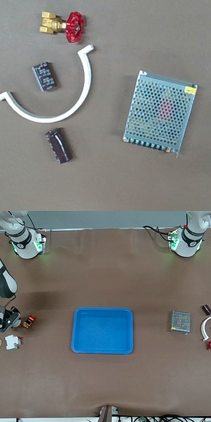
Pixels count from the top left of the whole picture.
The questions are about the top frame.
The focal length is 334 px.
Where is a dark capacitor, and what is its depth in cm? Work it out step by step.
Position in the image: (59, 146)
Edges: (53, 129), (67, 161)
Apparent size = sqrt((67 - 53)^2 + (161 - 129)^2) = 35 px
Physical size ≈ 6.4 cm
Depth = focal length * physical size / apparent size = 334 * 6.4 / 35 = 61.1 cm
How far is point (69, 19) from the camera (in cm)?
54.2
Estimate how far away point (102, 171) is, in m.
0.628
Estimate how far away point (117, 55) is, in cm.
58.7
